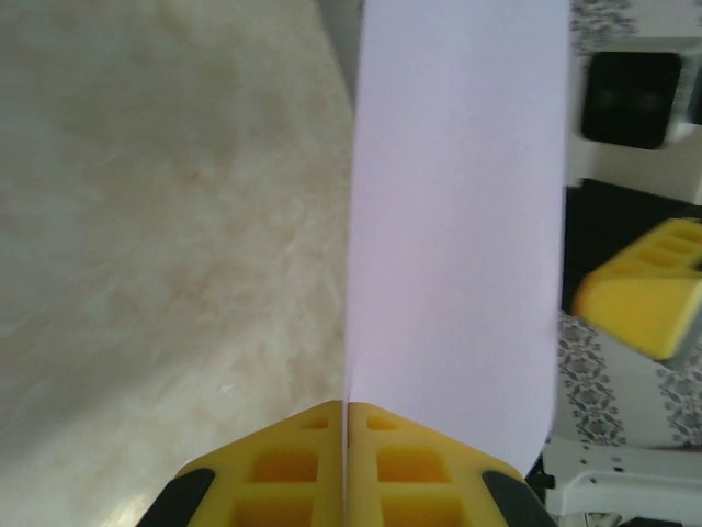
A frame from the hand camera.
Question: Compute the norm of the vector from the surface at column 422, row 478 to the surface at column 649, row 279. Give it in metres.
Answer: Approximately 0.114 meters

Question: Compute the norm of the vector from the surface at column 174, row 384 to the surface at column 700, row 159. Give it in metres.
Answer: Approximately 0.288 meters

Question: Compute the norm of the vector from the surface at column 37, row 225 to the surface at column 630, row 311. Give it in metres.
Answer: Approximately 0.259 meters

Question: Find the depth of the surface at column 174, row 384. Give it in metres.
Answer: Approximately 0.259 meters

